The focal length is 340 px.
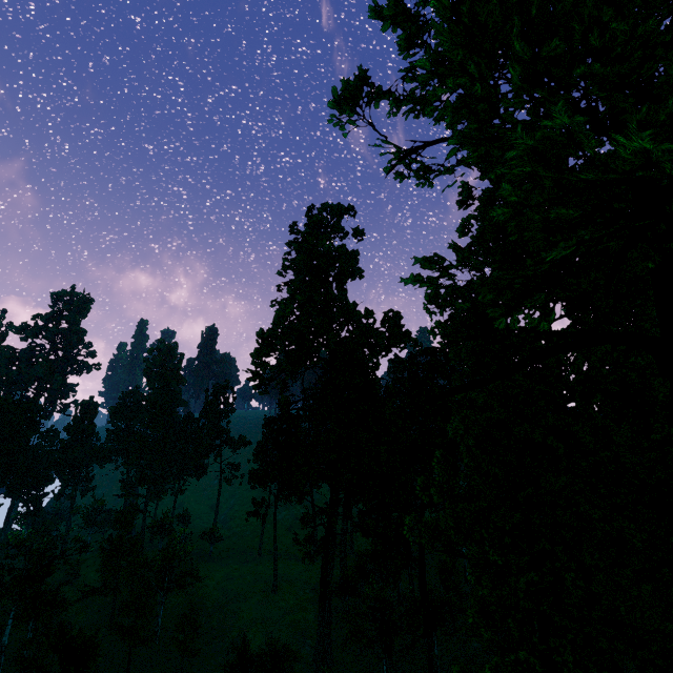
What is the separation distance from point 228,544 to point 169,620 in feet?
69.6

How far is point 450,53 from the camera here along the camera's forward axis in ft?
19.4

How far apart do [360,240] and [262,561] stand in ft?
181

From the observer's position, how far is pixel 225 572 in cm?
5216

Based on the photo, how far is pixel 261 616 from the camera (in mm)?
40906

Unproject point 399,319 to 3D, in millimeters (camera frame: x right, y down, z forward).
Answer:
(7252, -2011, 39000)

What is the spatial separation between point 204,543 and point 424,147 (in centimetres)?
7534

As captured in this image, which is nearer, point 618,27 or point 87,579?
point 618,27

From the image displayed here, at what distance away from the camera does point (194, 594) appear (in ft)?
153

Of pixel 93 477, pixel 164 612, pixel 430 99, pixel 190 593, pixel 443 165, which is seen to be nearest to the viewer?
pixel 430 99

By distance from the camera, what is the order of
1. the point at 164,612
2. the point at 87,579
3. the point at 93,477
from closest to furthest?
the point at 164,612, the point at 87,579, the point at 93,477

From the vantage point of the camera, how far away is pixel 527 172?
375 centimetres

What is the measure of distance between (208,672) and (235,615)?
7.69 m

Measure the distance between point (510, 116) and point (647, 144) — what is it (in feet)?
20.3

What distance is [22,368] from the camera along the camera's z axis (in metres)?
79.4

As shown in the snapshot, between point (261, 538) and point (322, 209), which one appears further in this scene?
point (261, 538)

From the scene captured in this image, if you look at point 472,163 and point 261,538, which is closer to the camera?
point 472,163

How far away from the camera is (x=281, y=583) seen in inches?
1896

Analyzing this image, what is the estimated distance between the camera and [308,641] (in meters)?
35.8

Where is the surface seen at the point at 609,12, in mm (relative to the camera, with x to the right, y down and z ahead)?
(3282, -3901, 4047)

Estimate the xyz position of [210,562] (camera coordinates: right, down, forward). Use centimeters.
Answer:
(-2096, 3762, 5612)

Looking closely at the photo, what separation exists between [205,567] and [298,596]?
18.2m

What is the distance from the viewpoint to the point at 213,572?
52.2 meters
